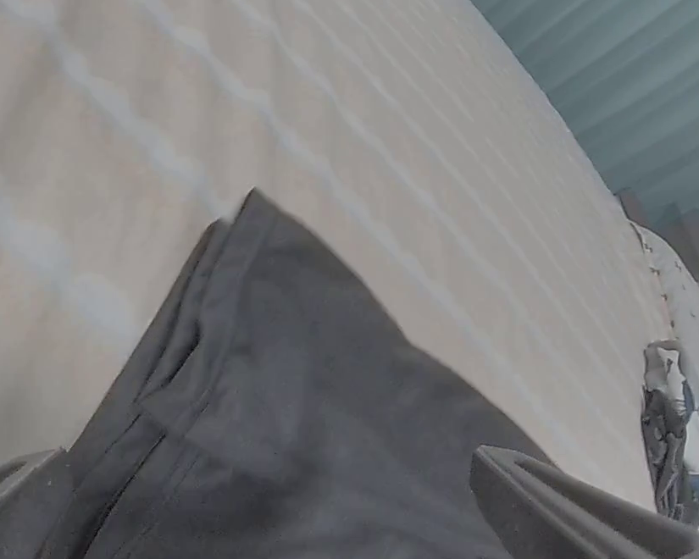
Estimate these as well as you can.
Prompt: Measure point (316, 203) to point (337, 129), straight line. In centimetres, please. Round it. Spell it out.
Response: Eight centimetres.

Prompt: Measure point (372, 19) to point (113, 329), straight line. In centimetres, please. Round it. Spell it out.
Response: Forty-three centimetres.

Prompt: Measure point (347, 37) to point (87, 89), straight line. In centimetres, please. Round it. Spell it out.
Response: Twenty-seven centimetres.

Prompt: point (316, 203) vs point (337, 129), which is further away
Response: Point (337, 129).

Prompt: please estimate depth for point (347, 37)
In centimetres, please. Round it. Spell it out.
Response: Thirty-six centimetres.

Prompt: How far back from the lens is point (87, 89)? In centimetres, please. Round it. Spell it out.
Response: Sixteen centimetres.

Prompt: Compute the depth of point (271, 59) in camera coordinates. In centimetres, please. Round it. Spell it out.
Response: Twenty-six centimetres.

